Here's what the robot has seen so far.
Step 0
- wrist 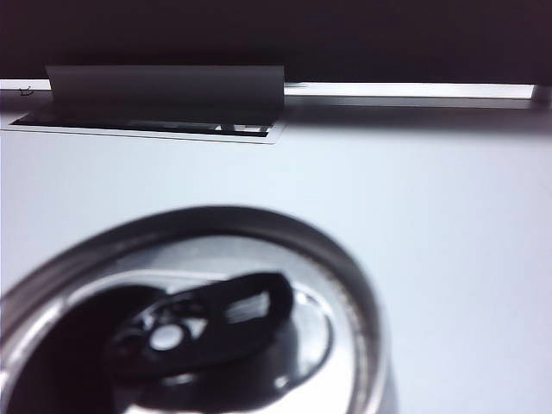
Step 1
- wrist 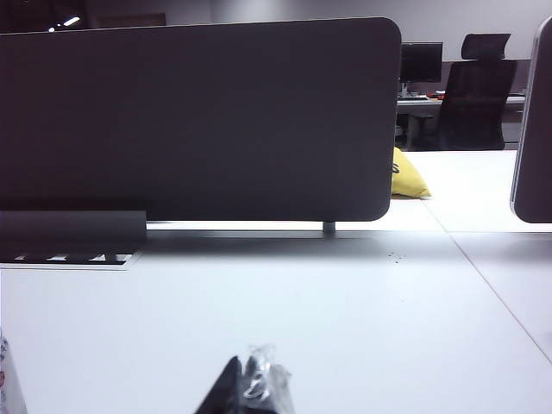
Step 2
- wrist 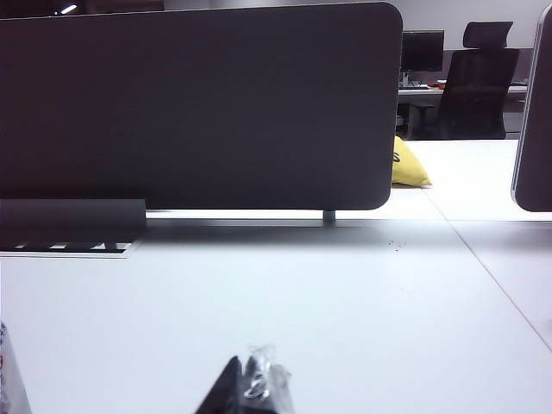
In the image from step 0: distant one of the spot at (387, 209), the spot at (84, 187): The spot at (84, 187)
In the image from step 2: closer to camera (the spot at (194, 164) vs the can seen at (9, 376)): The can seen at (9, 376)
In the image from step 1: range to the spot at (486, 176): 102.3 centimetres
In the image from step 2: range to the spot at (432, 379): 34.3 centimetres
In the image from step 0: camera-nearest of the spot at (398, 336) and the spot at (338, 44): The spot at (398, 336)
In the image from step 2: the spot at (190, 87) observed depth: 61.0 centimetres
